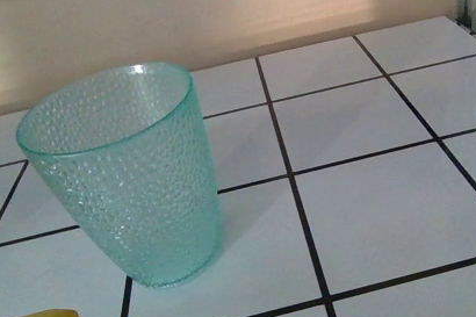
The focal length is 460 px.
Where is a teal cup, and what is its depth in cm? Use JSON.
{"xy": [137, 192], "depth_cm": 19.0}
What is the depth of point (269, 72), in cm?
42.8
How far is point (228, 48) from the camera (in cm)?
47.9
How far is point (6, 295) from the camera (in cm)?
25.2
